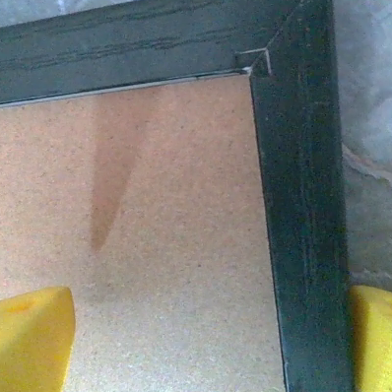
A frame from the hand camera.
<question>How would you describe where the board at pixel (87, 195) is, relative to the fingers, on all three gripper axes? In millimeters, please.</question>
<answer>Left: 33 millimetres, up: 19 millimetres, forward: 20 millimetres</answer>
